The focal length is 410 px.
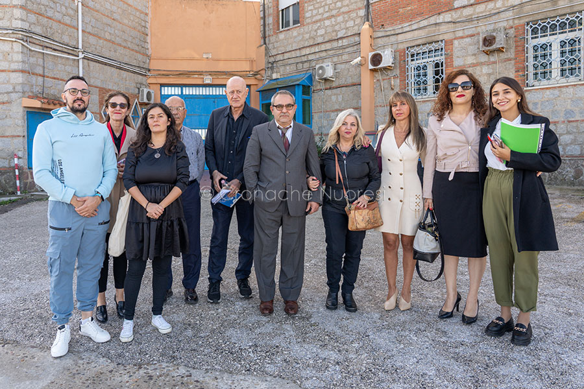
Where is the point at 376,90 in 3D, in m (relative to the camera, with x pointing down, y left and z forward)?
(-3.25, -2.64, 12.83)

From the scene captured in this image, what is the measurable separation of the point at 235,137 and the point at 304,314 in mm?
1865

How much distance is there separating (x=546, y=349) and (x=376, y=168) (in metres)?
1.91

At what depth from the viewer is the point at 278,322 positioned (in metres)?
3.52

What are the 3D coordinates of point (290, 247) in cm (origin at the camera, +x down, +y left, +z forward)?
(50, 2, 382)

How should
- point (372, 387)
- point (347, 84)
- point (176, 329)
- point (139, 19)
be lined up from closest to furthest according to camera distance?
point (372, 387) < point (176, 329) < point (347, 84) < point (139, 19)

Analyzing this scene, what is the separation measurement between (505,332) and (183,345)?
98.7 inches

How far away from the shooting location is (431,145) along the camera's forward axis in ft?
11.8

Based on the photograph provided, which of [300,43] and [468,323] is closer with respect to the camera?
[468,323]

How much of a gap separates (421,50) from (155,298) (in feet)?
36.3

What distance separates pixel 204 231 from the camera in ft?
24.0

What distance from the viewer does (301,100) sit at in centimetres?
1407

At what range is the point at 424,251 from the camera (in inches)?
138

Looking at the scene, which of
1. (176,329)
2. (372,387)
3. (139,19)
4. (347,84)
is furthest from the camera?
(139,19)

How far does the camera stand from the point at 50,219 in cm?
311

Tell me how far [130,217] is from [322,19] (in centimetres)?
1251

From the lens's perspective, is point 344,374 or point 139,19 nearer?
point 344,374

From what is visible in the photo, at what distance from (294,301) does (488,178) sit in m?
1.97

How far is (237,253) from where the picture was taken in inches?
232

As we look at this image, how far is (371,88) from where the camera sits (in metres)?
12.8

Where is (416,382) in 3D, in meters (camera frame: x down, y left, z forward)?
(1.16, -0.77, 2.54)

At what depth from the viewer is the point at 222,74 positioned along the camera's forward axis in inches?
669
